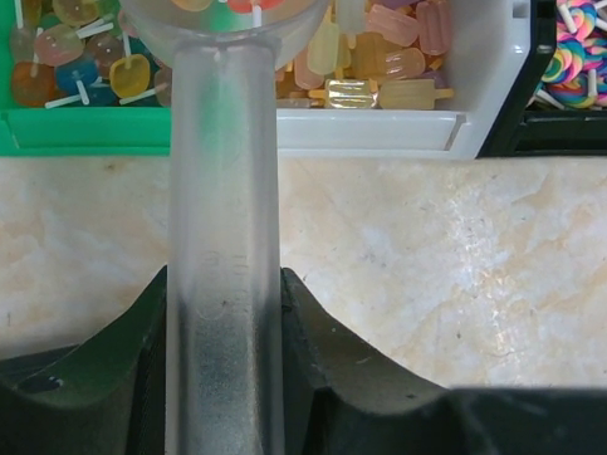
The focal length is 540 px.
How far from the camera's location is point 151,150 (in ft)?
0.855

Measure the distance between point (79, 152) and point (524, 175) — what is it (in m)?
0.240

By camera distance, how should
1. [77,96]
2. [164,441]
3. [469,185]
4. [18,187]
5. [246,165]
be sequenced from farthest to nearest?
[469,185], [18,187], [77,96], [246,165], [164,441]

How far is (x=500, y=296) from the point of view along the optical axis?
0.318 meters

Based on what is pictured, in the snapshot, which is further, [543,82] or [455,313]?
[455,313]

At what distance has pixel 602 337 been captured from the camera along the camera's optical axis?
0.327 metres

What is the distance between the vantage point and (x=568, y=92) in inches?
11.36

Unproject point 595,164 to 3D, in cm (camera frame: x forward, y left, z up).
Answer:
(32.3, -16.0, 3.6)

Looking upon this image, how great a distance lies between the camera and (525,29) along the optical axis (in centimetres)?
23.3

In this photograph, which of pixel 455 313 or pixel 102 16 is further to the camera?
pixel 455 313

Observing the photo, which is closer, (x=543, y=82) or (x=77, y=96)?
(x=77, y=96)

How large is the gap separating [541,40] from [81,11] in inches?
8.32

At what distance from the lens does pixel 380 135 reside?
268mm

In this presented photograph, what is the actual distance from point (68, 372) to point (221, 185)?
0.055 m

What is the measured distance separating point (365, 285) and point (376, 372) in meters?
0.224

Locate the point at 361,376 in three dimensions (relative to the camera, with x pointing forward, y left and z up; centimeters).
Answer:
(8.3, -0.8, -2.2)

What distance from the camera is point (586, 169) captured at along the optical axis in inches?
12.71

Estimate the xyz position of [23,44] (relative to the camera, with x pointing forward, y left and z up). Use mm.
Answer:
(246, 137, 89)

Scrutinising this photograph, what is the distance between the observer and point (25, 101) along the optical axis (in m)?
0.247

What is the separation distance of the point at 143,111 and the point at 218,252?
15.2 cm

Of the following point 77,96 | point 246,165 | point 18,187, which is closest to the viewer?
point 246,165

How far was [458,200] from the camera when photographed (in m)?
0.314

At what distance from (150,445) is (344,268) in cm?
23.3
